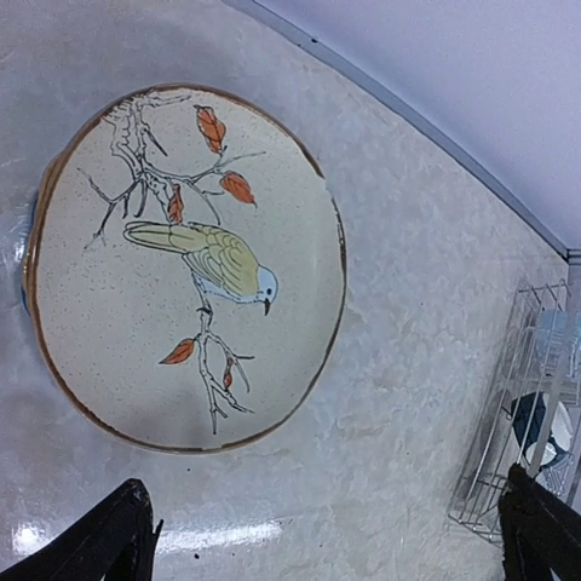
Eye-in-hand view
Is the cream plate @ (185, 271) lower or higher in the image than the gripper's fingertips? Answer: higher
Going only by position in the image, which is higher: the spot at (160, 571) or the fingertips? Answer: the fingertips
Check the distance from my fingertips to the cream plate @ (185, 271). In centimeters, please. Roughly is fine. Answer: approximately 16 centimeters
